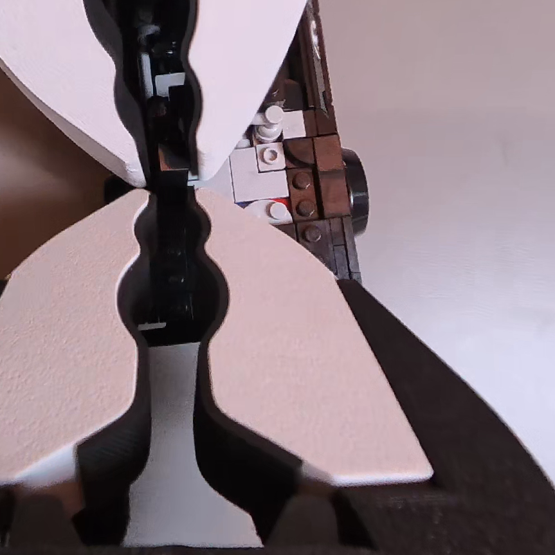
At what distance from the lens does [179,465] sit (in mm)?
170

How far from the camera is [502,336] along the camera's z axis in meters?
0.189

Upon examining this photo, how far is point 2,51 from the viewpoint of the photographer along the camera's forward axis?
9.3 cm

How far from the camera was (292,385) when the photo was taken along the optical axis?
79mm

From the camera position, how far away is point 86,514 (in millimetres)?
163

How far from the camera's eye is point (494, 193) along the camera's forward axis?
0.624 ft

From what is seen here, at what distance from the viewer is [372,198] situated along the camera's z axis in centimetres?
18.3

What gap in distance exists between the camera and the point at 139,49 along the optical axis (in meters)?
0.146
